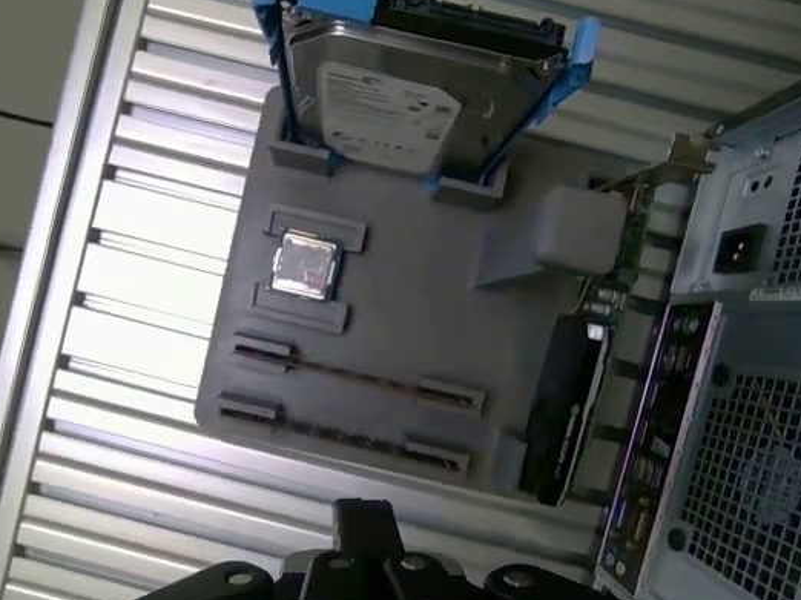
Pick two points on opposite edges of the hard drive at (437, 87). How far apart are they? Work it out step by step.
Physical size ≈ 9.8 cm
Opposite edges: (286, 51), (531, 110)
Size in pixels = sqrt((531 - 286)^2 + (110 - 51)^2) = 252 px
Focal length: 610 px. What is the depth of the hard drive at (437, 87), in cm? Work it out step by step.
Depth = focal length * physical size / size in pixels = 610 * 9.8 / 252 = 23.7 cm
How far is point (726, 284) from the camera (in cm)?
32.3
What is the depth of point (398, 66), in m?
0.22
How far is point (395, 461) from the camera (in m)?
0.36
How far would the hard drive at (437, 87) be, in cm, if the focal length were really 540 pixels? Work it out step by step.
Depth = focal length * physical size / size in pixels = 540 * 9.8 / 252 = 21.0 cm
